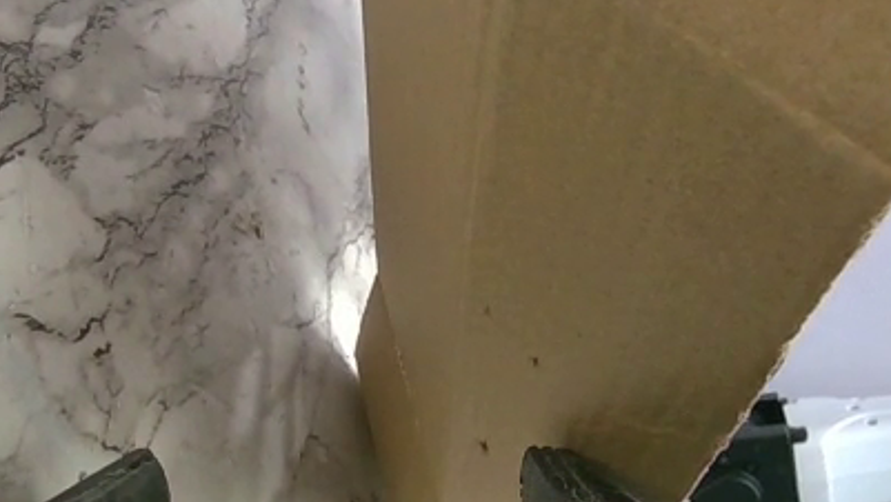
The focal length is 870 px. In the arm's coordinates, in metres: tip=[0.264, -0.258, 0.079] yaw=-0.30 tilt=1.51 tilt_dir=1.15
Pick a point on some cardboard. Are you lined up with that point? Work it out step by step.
Cardboard: at (676, 45)
Where the gripper would land, going straight down: (343, 466)
Error right in the image ≈ -0.050 m, ignoring height (the point only appears right of the landing spot because of the viewpoint)
Error up in the image ≈ 0.014 m
Image right, in the arm's axes = (cos(yaw), sin(yaw)) = (cos(-0.30), sin(-0.30)) = (0.955, -0.296)
Image up, in the arm's axes = (-sin(yaw), cos(yaw)) = (0.296, 0.955)
Move = error right × image right + error up × image up = -0.050 × (0.955, -0.296) + 0.014 × (0.296, 0.955) = (-0.044, 0.028) m
Target = tip + move = (0.264, -0.258) + (-0.044, 0.028) = (0.220, -0.230) m
Length of the move = √((-0.044)² + 0.028²) = 0.052 m
Lined up (within 0.02 m)? 0.052 ≥ 0.02, so no
